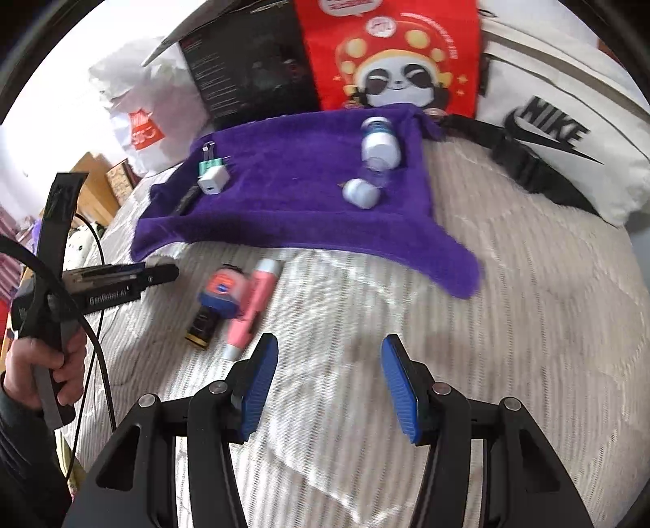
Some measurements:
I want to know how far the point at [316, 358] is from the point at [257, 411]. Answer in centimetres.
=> ~8.8 centimetres
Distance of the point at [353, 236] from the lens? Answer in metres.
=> I'd say 0.185 metres.
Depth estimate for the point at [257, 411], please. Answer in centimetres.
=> The point at [257, 411] sits about 7.6 centimetres away.
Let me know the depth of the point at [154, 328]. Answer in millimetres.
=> Roughly 202 millimetres.
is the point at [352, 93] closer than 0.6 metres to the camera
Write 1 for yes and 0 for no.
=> 1
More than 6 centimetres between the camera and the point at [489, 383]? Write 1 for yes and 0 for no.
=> 1
